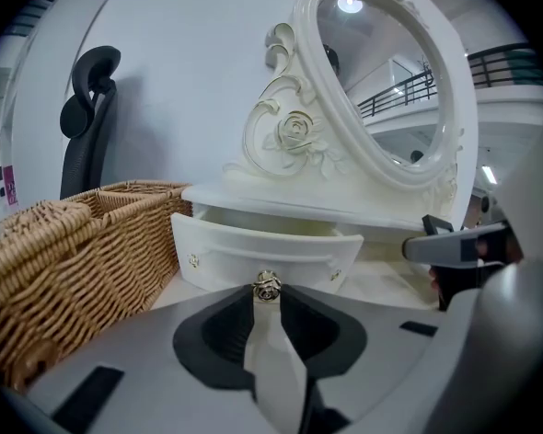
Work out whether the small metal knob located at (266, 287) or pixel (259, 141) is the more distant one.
pixel (259, 141)
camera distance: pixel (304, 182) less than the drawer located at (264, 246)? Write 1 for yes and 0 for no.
0
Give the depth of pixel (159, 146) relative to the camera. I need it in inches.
9.7 in
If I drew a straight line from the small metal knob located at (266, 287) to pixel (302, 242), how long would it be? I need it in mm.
46 mm
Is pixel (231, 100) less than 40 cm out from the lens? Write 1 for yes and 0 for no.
1
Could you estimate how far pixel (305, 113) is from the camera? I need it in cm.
19.4 cm
